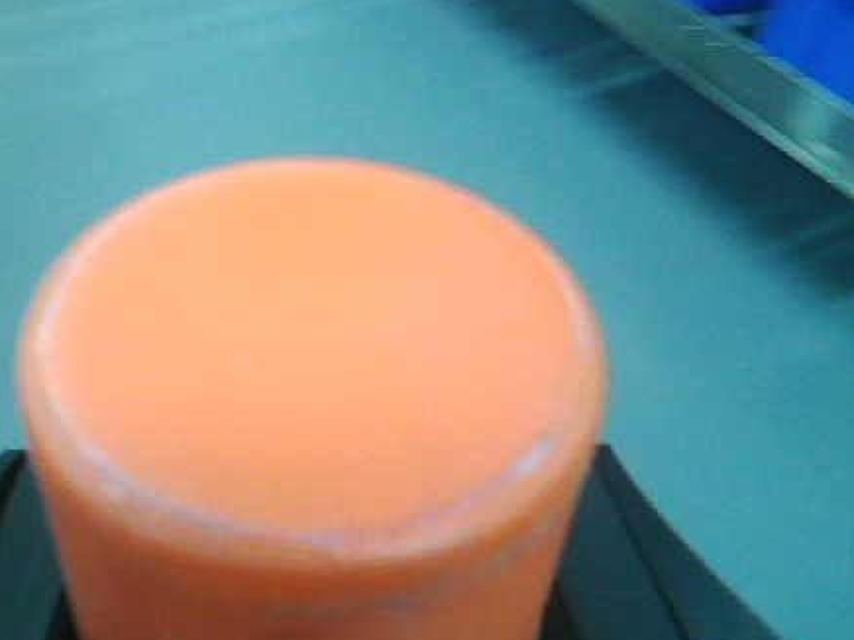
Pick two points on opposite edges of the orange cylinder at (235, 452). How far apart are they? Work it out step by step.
True span ≈ 4.3 cm
Edge pixels: (30, 452), (593, 452)
Apparent span = 593 - 30 = 563 px
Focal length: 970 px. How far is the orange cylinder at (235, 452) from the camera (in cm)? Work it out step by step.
Distance from the camera = focal length * true span / apparent span = 970 * 4.3 / 563 = 7.4 cm
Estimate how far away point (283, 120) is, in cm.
191.7
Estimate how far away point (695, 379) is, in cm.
147.3
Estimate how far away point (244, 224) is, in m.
0.092
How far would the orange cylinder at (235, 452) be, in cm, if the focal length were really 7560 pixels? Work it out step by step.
Distance from the camera = focal length * true span / apparent span = 7560 * 4.3 / 563 = 57.7 cm
